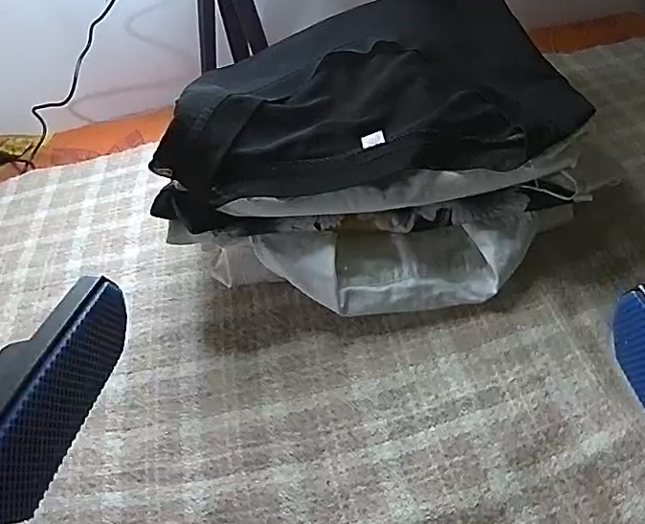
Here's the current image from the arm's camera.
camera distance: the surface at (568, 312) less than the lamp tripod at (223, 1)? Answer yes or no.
yes
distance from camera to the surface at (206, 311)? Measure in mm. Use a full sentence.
From where the picture was taken, the surface at (206, 311) is about 364mm away.
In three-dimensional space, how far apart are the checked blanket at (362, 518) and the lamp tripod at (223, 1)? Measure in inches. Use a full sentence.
Going straight from the checked blanket at (362, 518) to the lamp tripod at (223, 1) covers 15.7in.
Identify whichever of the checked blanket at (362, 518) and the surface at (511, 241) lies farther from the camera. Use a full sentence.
From the camera's viewpoint, the farther of the checked blanket at (362, 518) and the surface at (511, 241) is the surface at (511, 241).
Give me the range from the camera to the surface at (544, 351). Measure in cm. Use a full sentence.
The z-distance from the camera to the surface at (544, 351) is 30.3cm.
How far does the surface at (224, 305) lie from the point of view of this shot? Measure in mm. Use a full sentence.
Looking through the camera, the surface at (224, 305) is about 367mm away.
